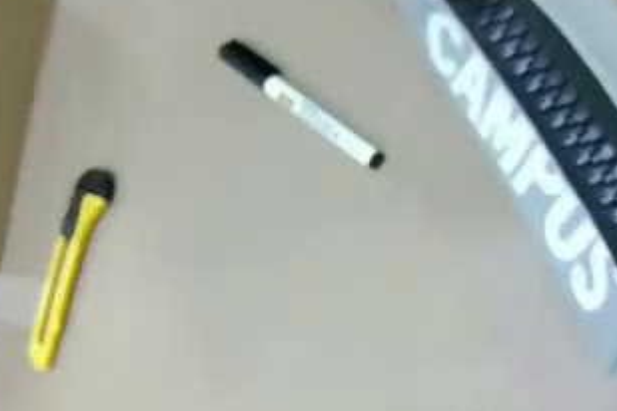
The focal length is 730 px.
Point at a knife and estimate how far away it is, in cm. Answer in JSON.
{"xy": [68, 268], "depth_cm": 49.0}
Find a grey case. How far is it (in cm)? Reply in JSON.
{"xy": [580, 142], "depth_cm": 22.6}
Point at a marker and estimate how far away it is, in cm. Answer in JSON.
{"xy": [302, 104], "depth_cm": 39.6}
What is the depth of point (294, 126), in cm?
40.6
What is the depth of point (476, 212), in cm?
33.6
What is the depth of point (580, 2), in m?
0.256
